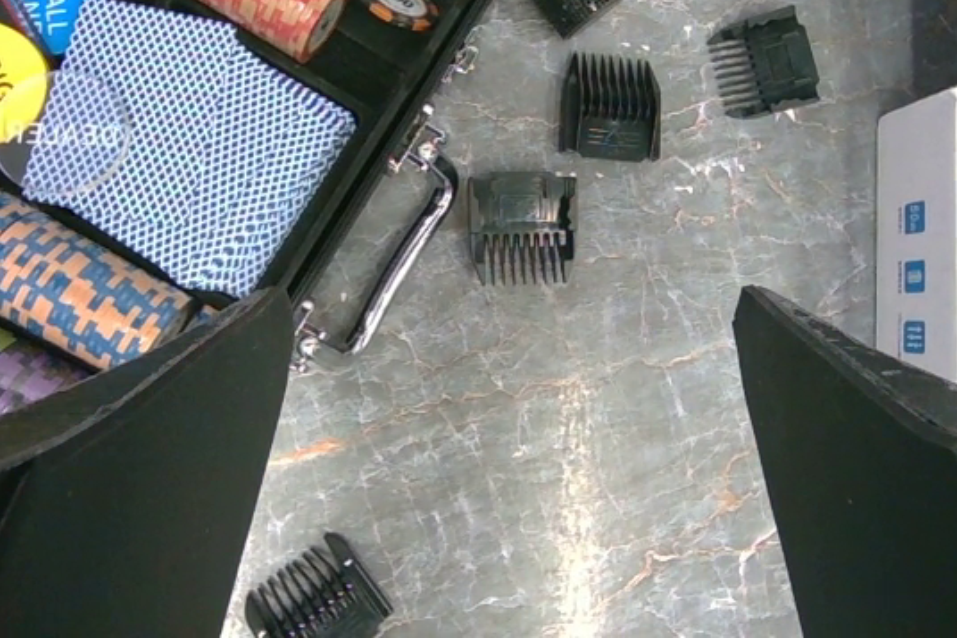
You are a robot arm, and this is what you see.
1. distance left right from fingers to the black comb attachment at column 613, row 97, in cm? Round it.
5 cm right.
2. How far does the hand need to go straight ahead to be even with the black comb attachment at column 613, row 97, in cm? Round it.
20 cm.
